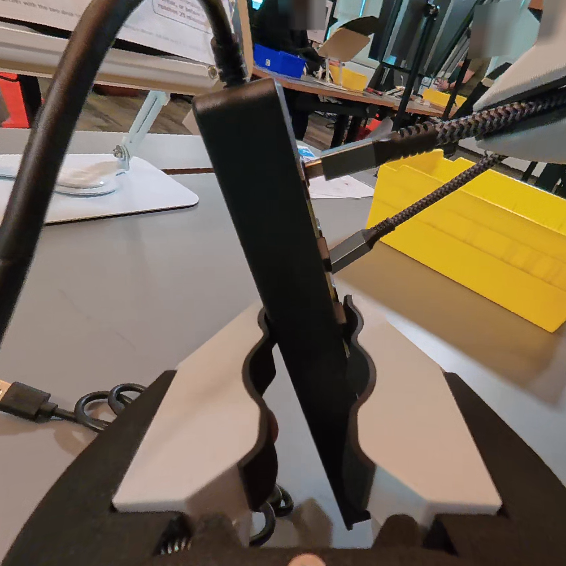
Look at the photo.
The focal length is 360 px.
Prompt: For this photo, is the yellow bin at x=498, y=232 or point x=519, y=190 closer to the camera? Answer in JSON.
Response: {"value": "yellow bin at x=498, y=232"}

Prompt: Compute the depth of point x=565, y=239 in camera coordinates. (in millimetres) Answer in JSON.
Response: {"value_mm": 342}

Prompt: Note to self: check how much farther the loose black USB plug at x=17, y=400 is from the camera than the black USB hub at x=278, y=237. (in millimetres) Answer in JSON.
Response: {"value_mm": 90}

